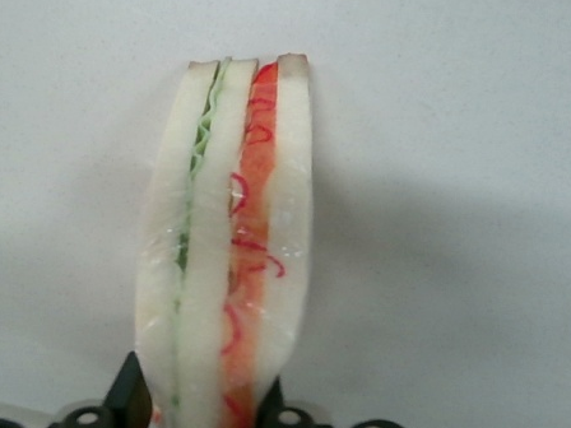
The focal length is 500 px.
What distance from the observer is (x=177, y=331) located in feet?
0.406

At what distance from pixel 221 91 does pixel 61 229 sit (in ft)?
0.324

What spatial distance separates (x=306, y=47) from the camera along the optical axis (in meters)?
0.190

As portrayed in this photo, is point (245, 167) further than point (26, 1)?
No

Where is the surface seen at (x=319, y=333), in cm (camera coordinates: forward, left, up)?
(22.0, -1.5, -5.3)

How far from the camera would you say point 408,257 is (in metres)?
0.211

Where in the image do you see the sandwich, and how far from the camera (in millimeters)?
[224, 289], 127 millimeters

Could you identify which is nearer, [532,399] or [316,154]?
[316,154]

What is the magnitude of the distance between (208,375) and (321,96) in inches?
4.61

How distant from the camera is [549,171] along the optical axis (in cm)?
20.2

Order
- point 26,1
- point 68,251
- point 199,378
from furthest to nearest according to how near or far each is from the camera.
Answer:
point 68,251 → point 26,1 → point 199,378

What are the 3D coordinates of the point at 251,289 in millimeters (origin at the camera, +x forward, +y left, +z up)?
(128, 9, -20)

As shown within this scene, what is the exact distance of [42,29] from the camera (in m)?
0.188

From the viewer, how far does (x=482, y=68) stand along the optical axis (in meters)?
0.192

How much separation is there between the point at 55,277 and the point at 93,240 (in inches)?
1.05

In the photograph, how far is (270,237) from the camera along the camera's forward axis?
132mm

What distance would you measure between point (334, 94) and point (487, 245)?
0.088m

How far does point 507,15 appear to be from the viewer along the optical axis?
7.40 inches
